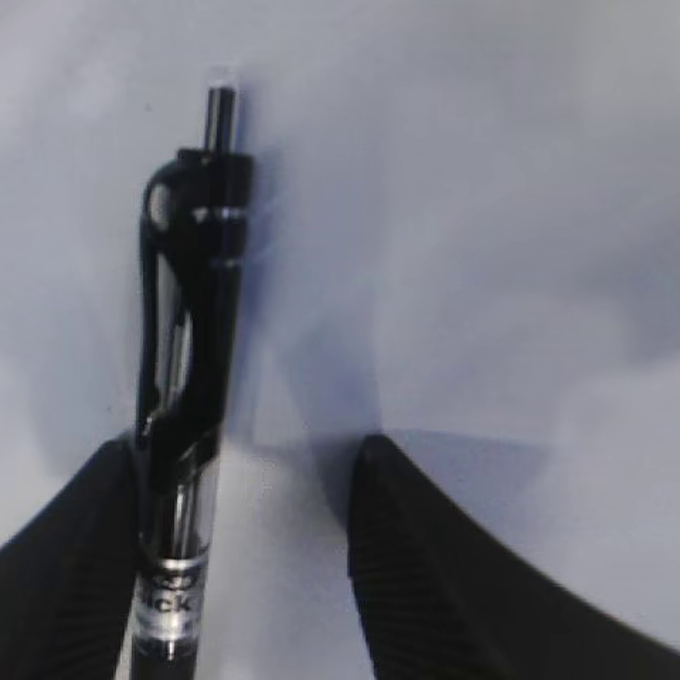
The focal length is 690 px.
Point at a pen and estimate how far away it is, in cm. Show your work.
Location: (194, 199)
Endpoints: (139, 379), (225, 386)
Size in the image = sqrt((225 - 139)^2 + (386 - 379)^2) = 86 px
Actual size: about 1.4 cm
Distance from the camera = focal length * actual size / size in the image = 690 * 1.4 / 86 = 11.2 cm
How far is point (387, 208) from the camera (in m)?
0.111
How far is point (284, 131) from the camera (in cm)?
10.9
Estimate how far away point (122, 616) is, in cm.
10.4
